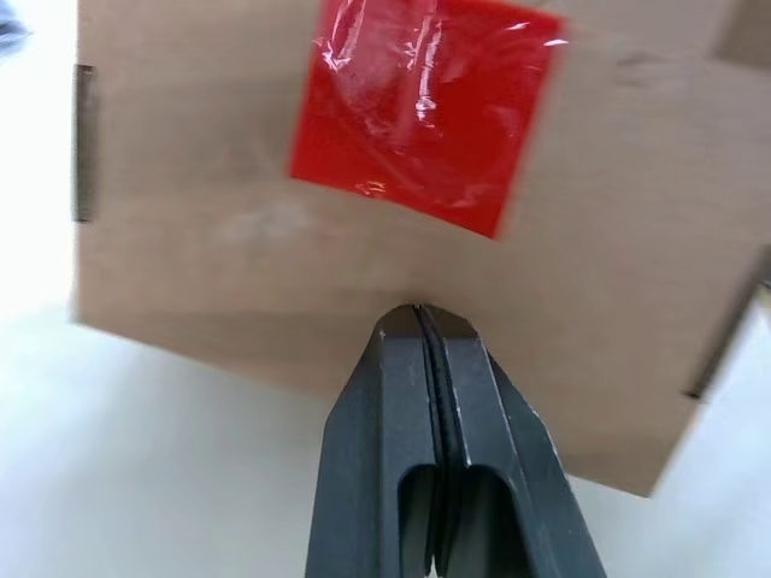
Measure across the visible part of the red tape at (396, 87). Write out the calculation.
Real size ~ 4.1 cm
Edges: (309, 61), (530, 129)
Apparent size = sqrt((530 - 309)**2 + (129 - 61)**2) = 231 px
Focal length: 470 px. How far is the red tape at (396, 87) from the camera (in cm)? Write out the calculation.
Distance from the camera = focal length * real size / apparent size = 470 * 4.1 / 231 = 8.3 cm
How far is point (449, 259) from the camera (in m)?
0.089
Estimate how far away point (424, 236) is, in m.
0.089
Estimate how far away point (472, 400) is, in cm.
6.4
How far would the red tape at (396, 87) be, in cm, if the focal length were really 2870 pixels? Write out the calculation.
Distance from the camera = focal length * real size / apparent size = 2870 * 4.1 / 231 = 50.9 cm
